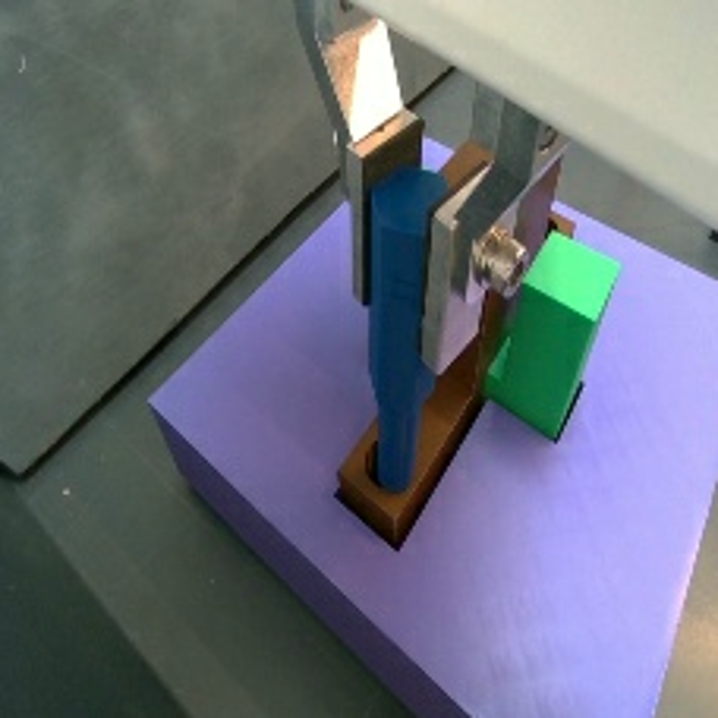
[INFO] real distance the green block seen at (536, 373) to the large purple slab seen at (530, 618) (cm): 7.5
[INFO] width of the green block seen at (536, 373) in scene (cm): 3.1
